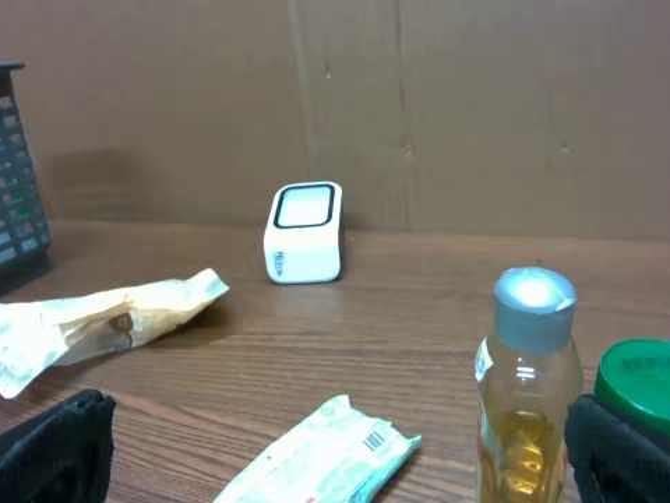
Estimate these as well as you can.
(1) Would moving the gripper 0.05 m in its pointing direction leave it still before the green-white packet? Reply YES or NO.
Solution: YES
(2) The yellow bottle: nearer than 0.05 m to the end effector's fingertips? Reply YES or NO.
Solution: NO
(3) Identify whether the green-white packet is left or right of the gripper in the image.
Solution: left
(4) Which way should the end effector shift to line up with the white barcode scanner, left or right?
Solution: left
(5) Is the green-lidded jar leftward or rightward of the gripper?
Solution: right
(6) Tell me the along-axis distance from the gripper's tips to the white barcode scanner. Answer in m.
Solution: 0.415
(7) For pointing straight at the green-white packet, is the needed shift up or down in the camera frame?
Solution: down
